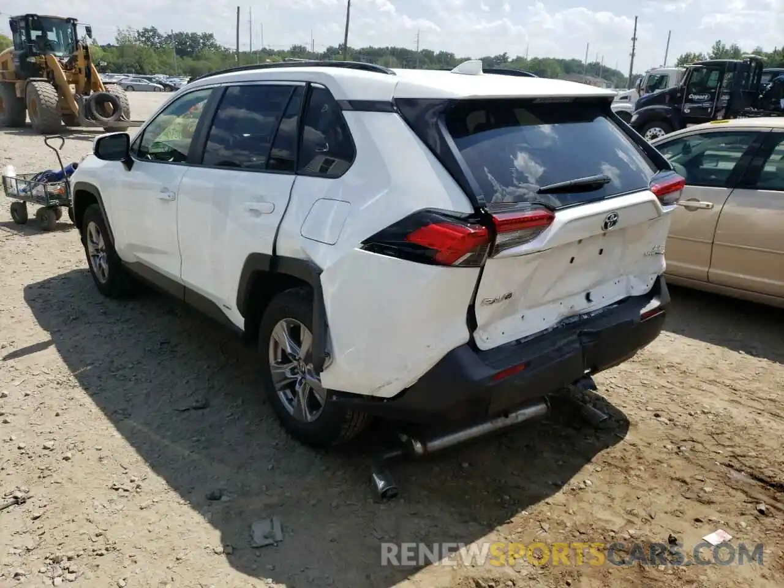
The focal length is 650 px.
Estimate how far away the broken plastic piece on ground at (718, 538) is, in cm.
281.6
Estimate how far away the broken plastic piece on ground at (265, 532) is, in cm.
283.6
